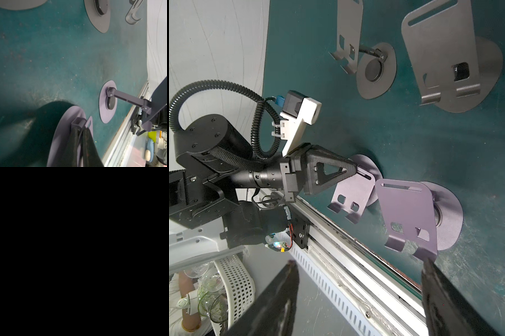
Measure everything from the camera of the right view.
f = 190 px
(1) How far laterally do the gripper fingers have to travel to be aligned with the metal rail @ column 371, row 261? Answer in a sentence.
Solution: The arm's lateral step to align the jaws with the metal rail @ column 371, row 261 is 2.1 cm to the right.
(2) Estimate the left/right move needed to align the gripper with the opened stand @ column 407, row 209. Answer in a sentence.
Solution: Seen from the wrist camera, the opened stand @ column 407, row 209 is offset from the fingertips by 4.6 cm to the right.
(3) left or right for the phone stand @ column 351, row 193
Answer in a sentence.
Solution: Compared with the jaws, the phone stand @ column 351, row 193 is off to the left.
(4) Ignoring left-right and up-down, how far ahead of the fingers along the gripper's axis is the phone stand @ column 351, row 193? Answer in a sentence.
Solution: The axial distance from the jaws to the phone stand @ column 351, row 193 is 22.1 cm.
